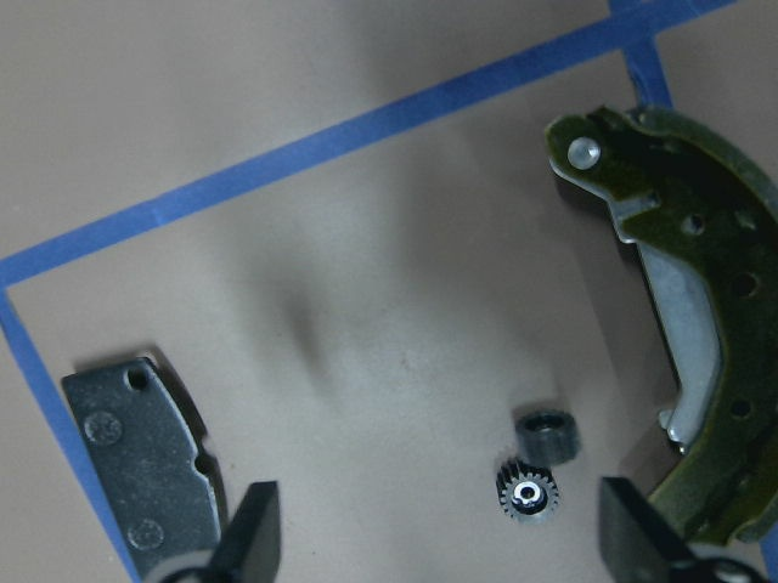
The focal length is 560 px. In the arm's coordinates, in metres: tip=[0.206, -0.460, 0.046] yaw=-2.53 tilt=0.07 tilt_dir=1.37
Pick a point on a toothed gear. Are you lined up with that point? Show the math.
Toothed gear: at (528, 491)
Where the gripper would land: (433, 424)
Gap right in the image ≈ 0.035 m
Gap up in the image ≈ -0.025 m
Image right, in the arm's axes = (cos(yaw), sin(yaw)) = (cos(-2.53), sin(-2.53)) = (-0.819, -0.574)
Image up, in the arm's axes = (-sin(yaw), cos(yaw)) = (0.574, -0.819)
Move = gap right × image right + gap up × image up = 0.035 × (-0.819, -0.574) + (-0.025) × (0.574, -0.819) = (-0.043, 0.000) m
Target = tip + move = (0.206, -0.460) + (-0.043, 0.000) = (0.163, -0.460) m
Distance to move = √((-0.043)² + 0.000²) = 0.043 m
Lined up (within 0.02 m)? 0.043 ≥ 0.02, so no
